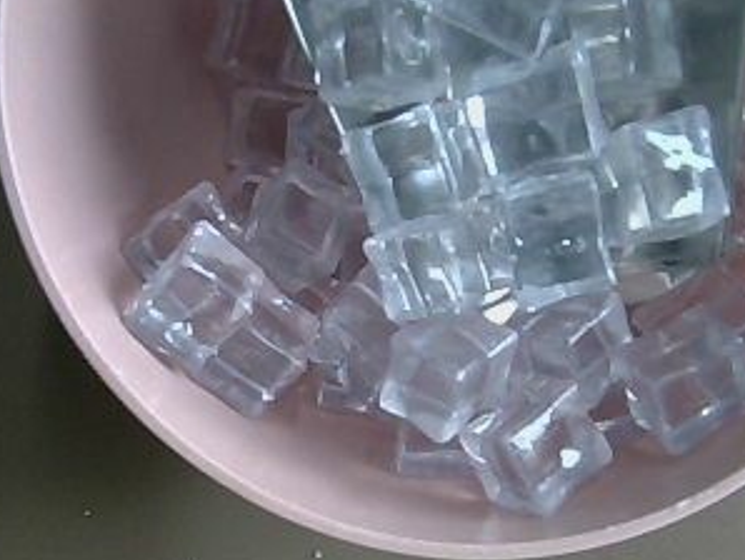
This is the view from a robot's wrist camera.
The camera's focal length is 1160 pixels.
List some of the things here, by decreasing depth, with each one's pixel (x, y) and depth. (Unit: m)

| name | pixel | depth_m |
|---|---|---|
| clear ice cube | [168, 226] | 0.274 |
| clear ice cube | [301, 228] | 0.272 |
| clear ice cube | [351, 348] | 0.272 |
| clear ice cube | [208, 311] | 0.263 |
| clear ice cube | [578, 341] | 0.259 |
| clear ice cube | [443, 373] | 0.257 |
| clear ice cube | [531, 453] | 0.254 |
| clear ice cube | [433, 266] | 0.248 |
| clear ice cube | [421, 161] | 0.244 |
| clear ice cube | [551, 223] | 0.241 |
| clear ice cube | [533, 116] | 0.238 |
| clear ice cube | [668, 183] | 0.236 |

